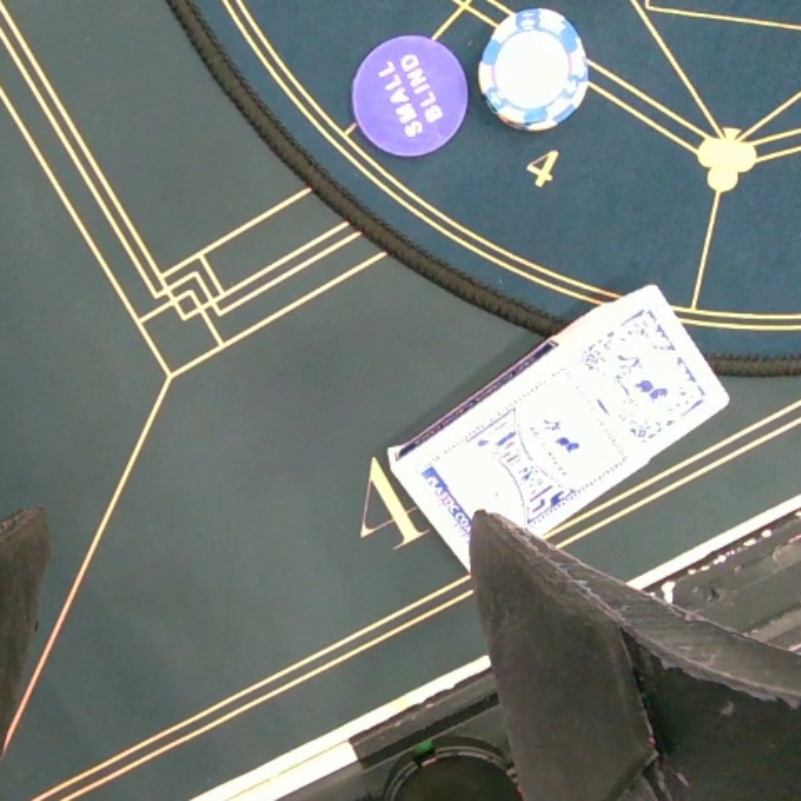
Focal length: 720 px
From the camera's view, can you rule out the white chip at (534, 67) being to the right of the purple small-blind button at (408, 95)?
no

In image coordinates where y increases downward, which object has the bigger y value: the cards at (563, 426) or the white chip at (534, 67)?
the cards

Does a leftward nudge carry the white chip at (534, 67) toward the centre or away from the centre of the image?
toward the centre

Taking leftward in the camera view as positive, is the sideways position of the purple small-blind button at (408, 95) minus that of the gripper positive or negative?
negative

